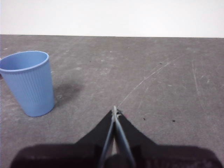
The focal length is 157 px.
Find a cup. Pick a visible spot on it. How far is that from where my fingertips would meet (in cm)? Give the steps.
Where the fingertips would meet: at (114, 113), depth ≈ 13.4 cm
Cup: at (29, 83), depth ≈ 25.5 cm
Ahead = object depth - fingertip depth = 25.5 - 13.4 = 12.1 cm
Right of the fingertips ≈ -13.7 cm
Down from the fingertips ≈ -2.6 cm
Total distance = √(ahead² + right² + down²) = √(12.1² + (-13.7)² + (-2.6)²) = 18.5 cm
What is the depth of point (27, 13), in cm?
70.7
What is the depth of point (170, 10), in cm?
63.6
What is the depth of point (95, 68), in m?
0.468
